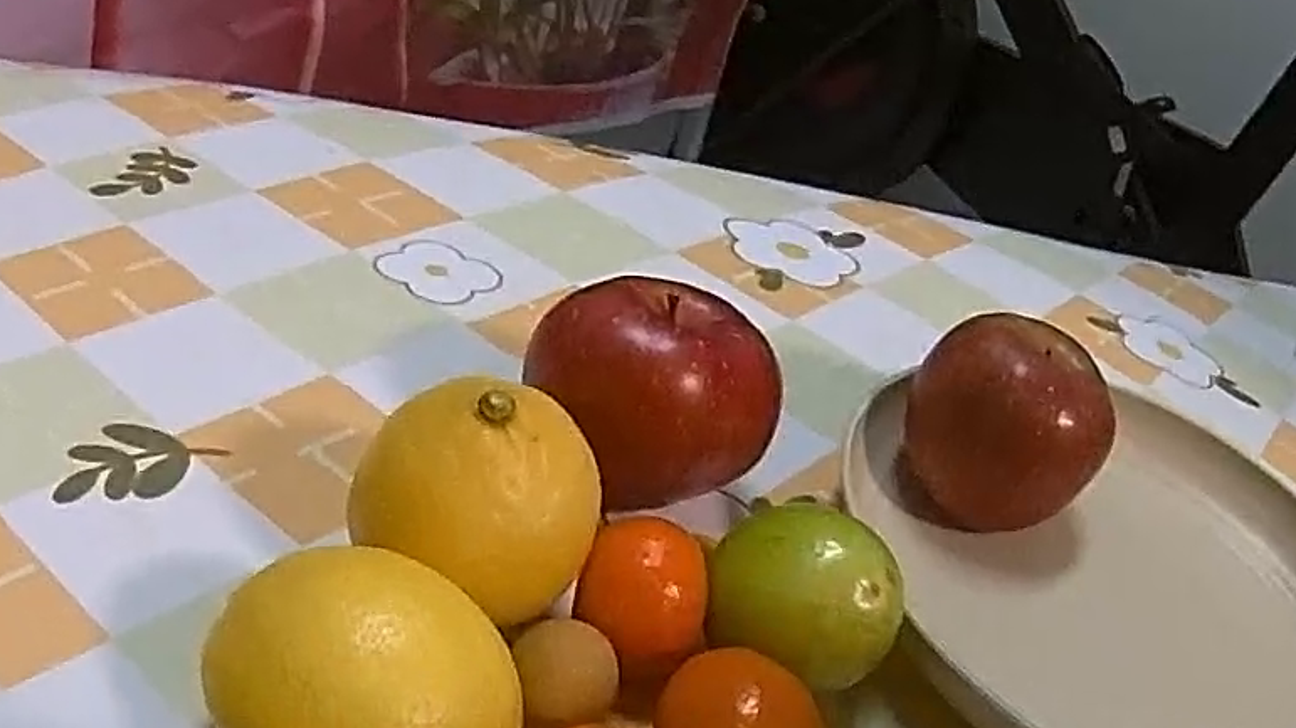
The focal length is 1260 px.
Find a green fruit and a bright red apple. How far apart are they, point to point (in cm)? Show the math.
Green fruit: pixel (809, 592), depth ≈ 27.1 cm
Bright red apple: pixel (669, 380), depth ≈ 30.5 cm
Difference in the image plane ≈ 5.7 cm
Depth difference = 30.5 - 27.1 = 3.4 cm
Total distance = √(difference in the image plane² + depth difference²) = √(5.7² + 3.4²) = 6.6 cm
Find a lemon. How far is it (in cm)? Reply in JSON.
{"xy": [352, 668], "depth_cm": 21.8}
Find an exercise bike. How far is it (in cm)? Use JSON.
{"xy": [864, 68], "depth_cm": 137.2}
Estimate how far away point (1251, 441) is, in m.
0.45
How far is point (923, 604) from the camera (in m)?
0.33
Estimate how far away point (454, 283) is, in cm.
42.0
